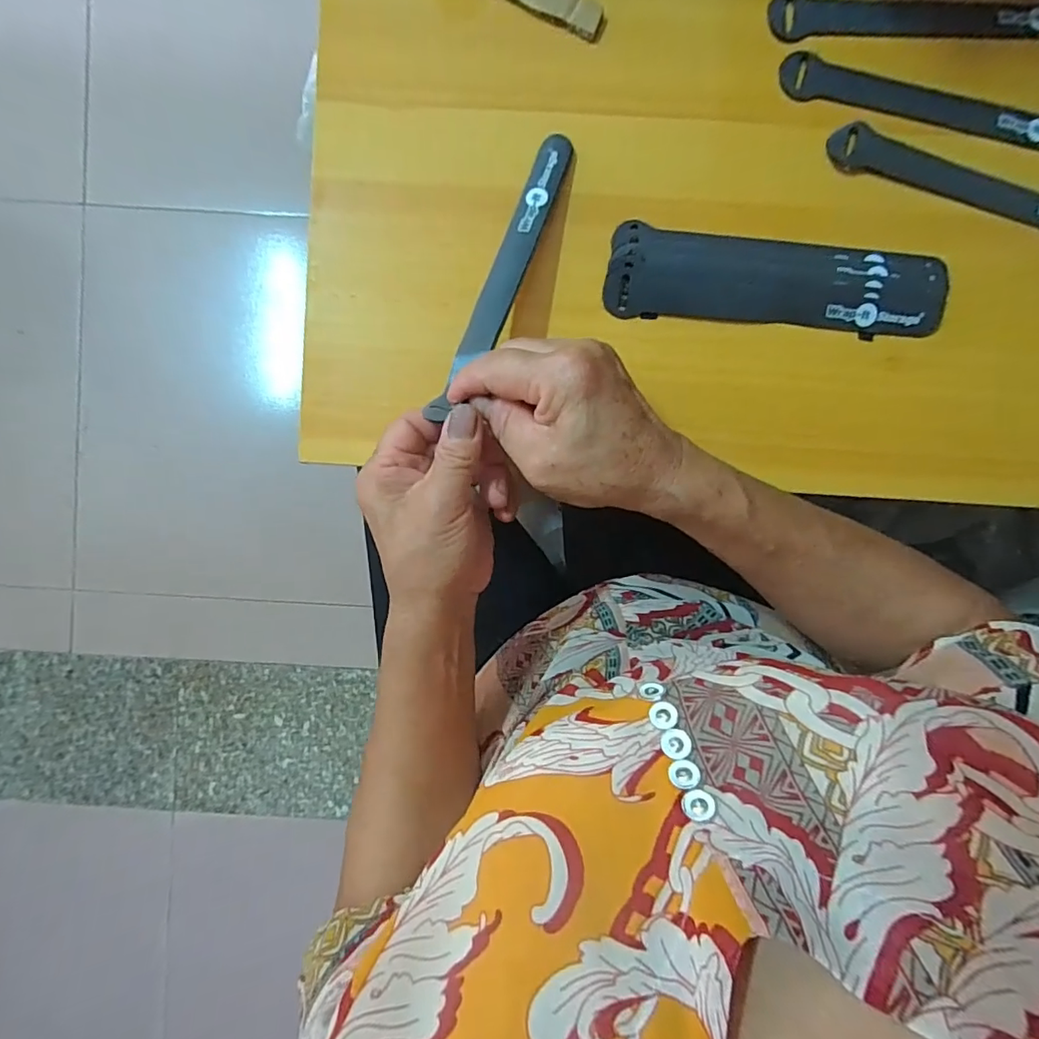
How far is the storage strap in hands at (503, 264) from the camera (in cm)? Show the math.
Endpoints: (566, 138), (438, 423)
Physical span ≈ 17.8 cm
Span in pixels = sqrt((566 - 438)^2 + (423 - 138)^2) = 312 px
Focal length ≈ 520 px
Distance from the camera = focal length * physical span / span in pixels = 520 * 17.8 / 312 = 29.7 cm
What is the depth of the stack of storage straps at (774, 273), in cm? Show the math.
Endpoints: (608, 267), (946, 308)
Physical span ≈ 20.4 cm
Span in pixels = sqrt((946 - 608)^2 + (308 - 267)^2) = 340 px
Distance from the camera = focal length * physical span / span in pixels = 520 * 20.4 / 340 = 31.2 cm
